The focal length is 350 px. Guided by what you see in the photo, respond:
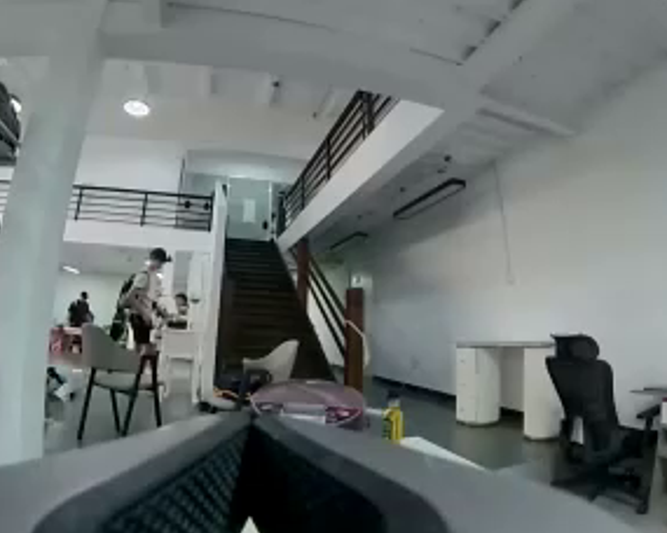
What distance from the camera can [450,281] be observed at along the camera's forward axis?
13.727 feet

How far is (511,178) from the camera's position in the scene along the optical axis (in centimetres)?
338.5

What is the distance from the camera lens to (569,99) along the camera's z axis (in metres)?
2.504

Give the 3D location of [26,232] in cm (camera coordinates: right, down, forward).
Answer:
(-129.0, -13.0, 114.1)

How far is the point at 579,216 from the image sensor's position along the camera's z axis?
8.921 feet

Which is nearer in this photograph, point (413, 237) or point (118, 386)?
point (118, 386)

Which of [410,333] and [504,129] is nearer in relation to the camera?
[504,129]

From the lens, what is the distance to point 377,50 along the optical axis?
198.9 cm

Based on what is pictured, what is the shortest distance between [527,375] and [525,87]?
220.1 centimetres

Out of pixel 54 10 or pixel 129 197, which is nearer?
pixel 54 10

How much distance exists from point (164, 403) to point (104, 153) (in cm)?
561.1

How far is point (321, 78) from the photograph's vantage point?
201.0cm

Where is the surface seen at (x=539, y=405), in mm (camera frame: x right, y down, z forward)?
(1616, 1072, 2570)

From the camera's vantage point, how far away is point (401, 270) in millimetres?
5101

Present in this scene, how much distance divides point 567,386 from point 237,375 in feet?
6.473

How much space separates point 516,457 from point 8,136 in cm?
349.6

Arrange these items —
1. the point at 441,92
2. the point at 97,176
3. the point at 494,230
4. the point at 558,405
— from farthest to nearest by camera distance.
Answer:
the point at 97,176 > the point at 494,230 > the point at 558,405 > the point at 441,92

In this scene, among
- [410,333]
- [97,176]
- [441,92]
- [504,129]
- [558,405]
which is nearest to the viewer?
[441,92]

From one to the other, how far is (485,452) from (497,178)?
8.395 feet

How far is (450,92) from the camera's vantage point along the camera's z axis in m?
2.194

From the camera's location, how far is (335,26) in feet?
6.175

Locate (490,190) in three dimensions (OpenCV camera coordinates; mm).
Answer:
(1677, -779, 3657)

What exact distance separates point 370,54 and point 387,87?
24.6cm
